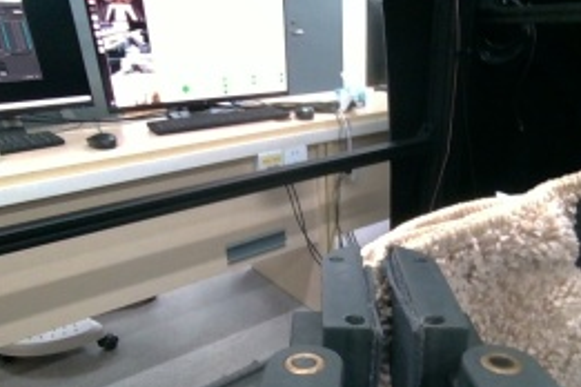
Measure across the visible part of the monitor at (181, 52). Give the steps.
True span ≈ 61.1 cm
Opposite edges: (96, 52), (286, 52)
Span in pixels = 286 − 96 = 190 px
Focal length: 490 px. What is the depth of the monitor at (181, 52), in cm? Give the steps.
Distance = focal length × true span / span in pixels = 490 × 61.1 / 190 = 157.6 cm
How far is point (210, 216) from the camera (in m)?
1.408
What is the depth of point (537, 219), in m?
0.151
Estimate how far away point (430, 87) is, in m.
1.318
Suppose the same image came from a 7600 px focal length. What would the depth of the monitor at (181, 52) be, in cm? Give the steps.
Distance = focal length × true span / span in pixels = 7600 × 61.1 / 190 = 2444.0 cm
